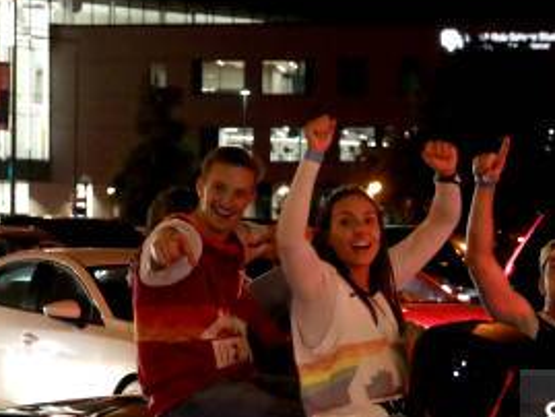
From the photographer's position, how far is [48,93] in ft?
235

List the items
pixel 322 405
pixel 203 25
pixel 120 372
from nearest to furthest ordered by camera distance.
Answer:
pixel 322 405, pixel 120 372, pixel 203 25

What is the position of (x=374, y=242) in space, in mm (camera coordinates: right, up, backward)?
(325, -114, -4925)

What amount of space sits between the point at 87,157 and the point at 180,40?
718 cm

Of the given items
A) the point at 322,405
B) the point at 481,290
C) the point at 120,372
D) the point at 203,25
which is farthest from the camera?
the point at 203,25

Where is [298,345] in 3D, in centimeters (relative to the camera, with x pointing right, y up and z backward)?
(7, -45, -478)

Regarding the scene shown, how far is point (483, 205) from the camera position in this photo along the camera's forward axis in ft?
19.0

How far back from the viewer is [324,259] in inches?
193

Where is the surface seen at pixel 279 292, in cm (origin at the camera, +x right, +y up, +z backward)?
(1, -30, -527)

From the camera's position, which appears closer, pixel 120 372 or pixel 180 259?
pixel 180 259

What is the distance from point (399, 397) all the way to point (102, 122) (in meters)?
66.2

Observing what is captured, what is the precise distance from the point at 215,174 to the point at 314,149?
0.67 metres

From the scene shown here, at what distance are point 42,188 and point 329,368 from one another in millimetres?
67705

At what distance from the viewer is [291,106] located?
2668 inches

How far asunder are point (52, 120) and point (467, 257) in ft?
221

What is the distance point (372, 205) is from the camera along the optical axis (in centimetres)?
499

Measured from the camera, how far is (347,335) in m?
4.74

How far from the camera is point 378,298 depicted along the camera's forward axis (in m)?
4.92

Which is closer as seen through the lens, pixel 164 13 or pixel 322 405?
pixel 322 405

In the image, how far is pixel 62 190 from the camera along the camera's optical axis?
71449 mm

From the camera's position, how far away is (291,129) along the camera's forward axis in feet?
224

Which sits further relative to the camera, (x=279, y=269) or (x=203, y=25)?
(x=203, y=25)

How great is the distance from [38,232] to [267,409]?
1472 cm
